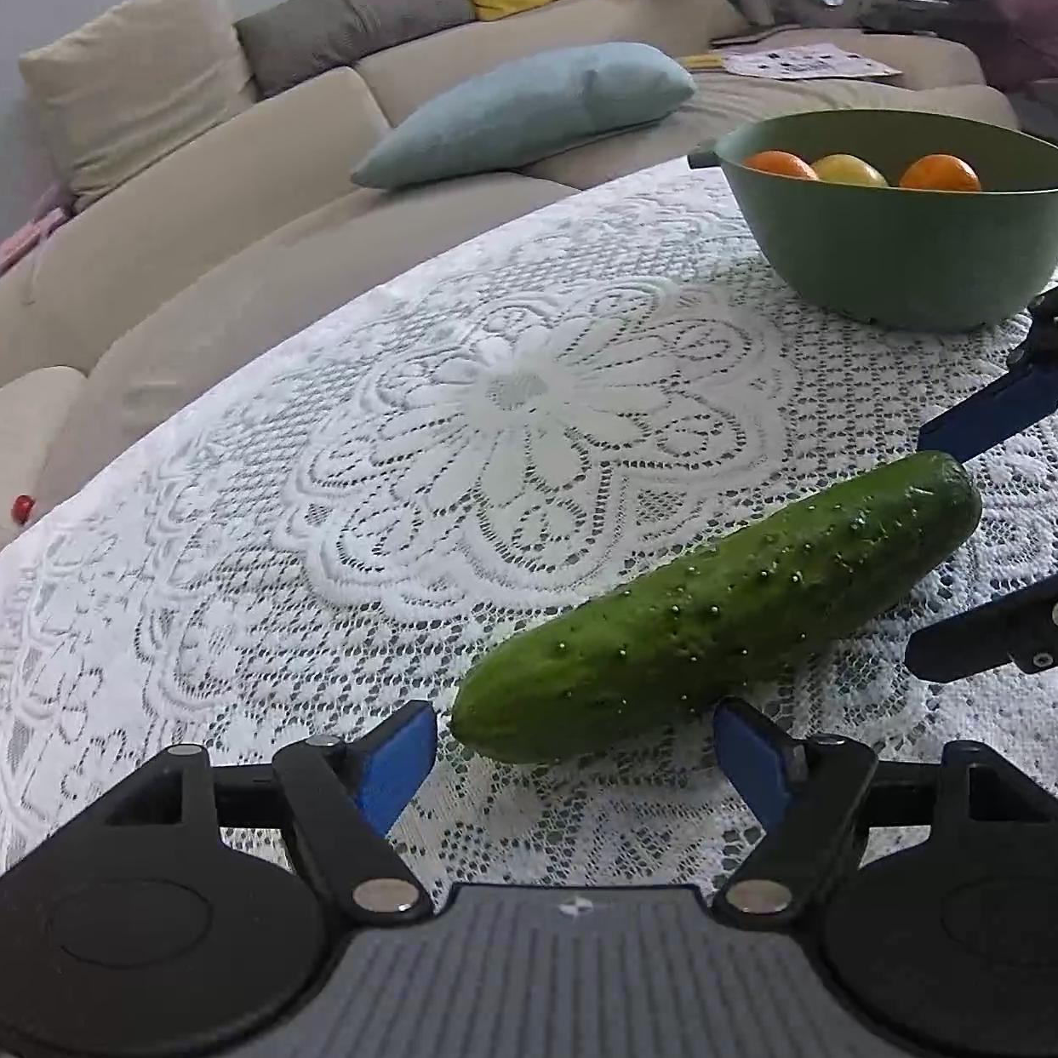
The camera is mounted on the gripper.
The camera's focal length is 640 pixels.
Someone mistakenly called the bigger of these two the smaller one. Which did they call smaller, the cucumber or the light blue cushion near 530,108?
The light blue cushion.
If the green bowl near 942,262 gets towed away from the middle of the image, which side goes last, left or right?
Left.
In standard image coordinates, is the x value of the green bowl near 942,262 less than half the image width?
No.
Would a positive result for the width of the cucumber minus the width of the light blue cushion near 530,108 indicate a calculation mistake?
Yes.
